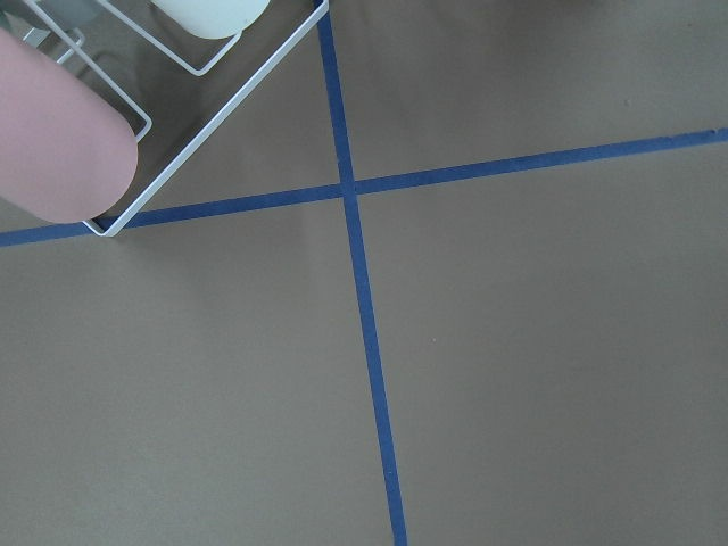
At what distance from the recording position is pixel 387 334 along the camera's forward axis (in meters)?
0.385

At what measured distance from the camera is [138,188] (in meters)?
0.378

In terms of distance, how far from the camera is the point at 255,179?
0.379 meters

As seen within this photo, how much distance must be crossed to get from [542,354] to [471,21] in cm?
24.5

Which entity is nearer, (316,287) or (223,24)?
(223,24)

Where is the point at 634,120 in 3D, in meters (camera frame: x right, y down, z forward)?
(0.194, -0.113, 0.381)

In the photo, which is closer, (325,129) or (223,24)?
(223,24)

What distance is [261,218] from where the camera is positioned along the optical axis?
0.380m

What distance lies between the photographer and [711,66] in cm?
38.0

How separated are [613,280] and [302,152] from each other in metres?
0.244

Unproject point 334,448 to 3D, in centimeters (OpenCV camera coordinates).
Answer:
(-2.2, 12.6, 38.7)

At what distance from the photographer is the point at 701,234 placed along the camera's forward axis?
385 mm

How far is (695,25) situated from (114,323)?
470mm

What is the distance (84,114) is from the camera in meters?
0.275

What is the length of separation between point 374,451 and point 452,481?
0.062 meters

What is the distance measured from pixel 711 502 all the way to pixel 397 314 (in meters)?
0.275

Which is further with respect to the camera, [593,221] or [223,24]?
[593,221]

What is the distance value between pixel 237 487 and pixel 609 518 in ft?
0.906

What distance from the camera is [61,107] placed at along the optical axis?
259 millimetres

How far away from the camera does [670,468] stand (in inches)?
15.42

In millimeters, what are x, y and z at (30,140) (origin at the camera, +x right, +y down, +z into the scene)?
(-157, -64, 248)
